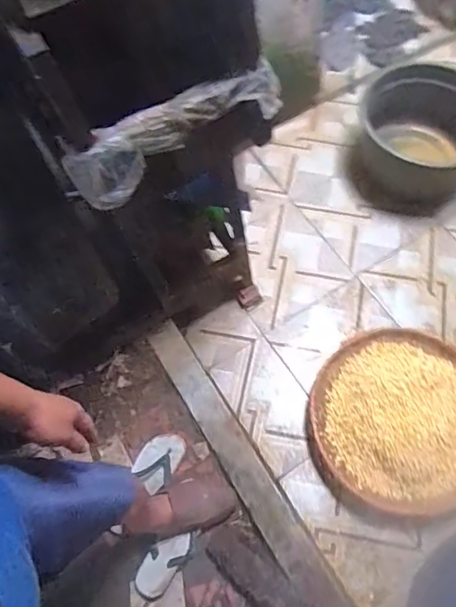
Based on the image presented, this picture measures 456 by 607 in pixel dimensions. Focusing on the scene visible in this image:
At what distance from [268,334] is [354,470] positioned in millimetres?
506

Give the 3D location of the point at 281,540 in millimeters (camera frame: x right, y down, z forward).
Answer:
(136, 588, 1191)

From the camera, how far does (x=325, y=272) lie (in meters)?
1.689

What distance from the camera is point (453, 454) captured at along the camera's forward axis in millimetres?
1358

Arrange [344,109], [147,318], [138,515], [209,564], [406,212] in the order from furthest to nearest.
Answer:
[344,109], [406,212], [147,318], [209,564], [138,515]

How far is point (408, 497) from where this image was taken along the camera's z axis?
1.326 m

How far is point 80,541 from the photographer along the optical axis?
2.647 feet

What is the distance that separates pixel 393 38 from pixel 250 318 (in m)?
1.536

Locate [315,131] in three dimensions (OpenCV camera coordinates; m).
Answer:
(0.367, -0.718, 1.954)

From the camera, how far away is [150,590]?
1208 mm

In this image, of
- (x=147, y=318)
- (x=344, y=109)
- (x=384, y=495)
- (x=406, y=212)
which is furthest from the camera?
(x=344, y=109)

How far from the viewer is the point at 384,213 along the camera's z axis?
1.788m

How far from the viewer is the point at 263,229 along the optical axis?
1.739m

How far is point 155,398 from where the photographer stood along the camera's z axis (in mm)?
1422

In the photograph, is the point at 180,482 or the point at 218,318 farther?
the point at 218,318

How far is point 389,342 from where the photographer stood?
59.90 inches

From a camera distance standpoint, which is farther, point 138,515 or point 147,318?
point 147,318

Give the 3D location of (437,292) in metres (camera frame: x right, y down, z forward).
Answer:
(0.730, -0.037, 1.600)

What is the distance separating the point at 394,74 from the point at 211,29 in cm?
123.5

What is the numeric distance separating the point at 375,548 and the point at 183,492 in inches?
21.80

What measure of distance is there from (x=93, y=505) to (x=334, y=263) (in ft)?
3.886

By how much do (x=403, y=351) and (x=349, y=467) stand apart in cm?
40.2

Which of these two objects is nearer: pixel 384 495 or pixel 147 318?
pixel 384 495
